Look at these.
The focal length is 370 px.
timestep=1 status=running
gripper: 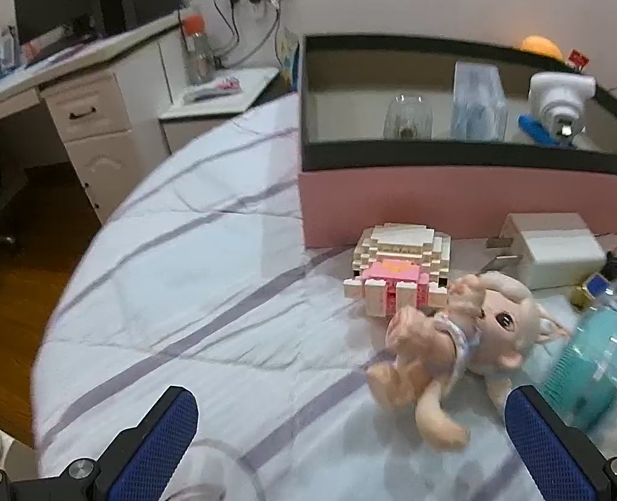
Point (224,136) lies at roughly 29 cm from the camera.
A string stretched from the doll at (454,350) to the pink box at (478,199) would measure 9 cm.
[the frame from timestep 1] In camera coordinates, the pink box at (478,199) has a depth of 17 cm.
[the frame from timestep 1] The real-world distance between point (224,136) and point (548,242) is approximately 25 cm.
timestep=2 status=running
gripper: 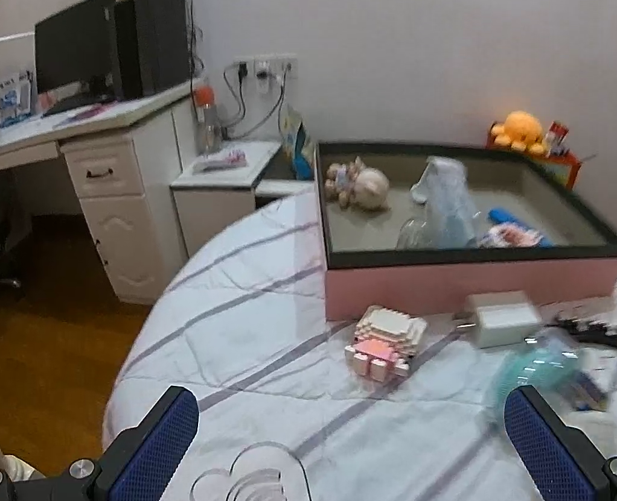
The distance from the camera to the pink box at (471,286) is 26 cm.
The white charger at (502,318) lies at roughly 24 cm from the camera.
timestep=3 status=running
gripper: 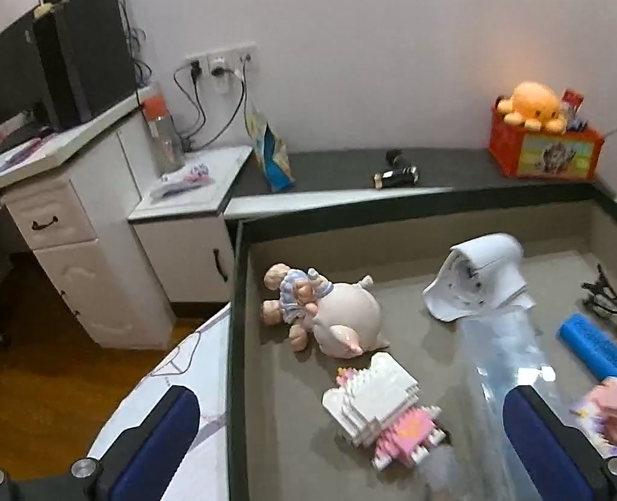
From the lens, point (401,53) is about 99 cm away.
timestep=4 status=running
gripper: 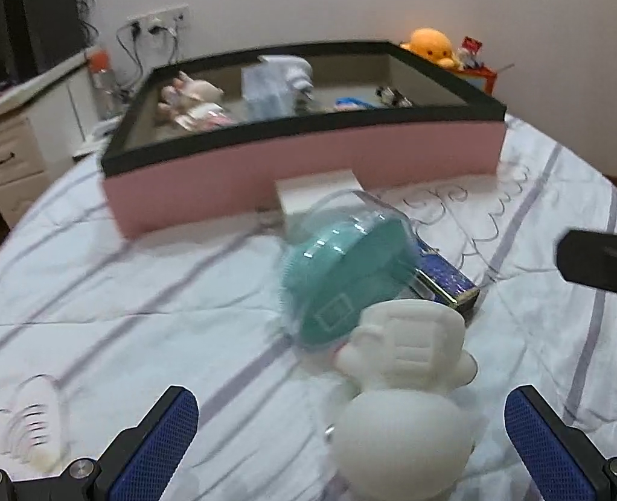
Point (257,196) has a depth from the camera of 24 cm.
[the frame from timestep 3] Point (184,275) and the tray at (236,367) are 103 cm apart.
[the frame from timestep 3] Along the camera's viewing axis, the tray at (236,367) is 16 cm out.
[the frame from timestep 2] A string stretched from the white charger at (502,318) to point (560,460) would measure 20 cm.
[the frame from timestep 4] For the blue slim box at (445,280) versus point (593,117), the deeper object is point (593,117).
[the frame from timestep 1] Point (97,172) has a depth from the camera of 105 cm.
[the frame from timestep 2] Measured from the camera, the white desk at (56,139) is 96 cm away.
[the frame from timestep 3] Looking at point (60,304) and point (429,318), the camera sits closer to point (429,318).
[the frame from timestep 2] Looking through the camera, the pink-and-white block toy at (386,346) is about 22 cm away.
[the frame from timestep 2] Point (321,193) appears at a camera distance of 33 cm.
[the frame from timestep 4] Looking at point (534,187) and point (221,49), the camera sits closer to point (534,187).
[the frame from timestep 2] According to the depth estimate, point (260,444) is 19 cm from the camera.
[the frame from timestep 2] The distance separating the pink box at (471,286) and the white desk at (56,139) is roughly 124 cm.
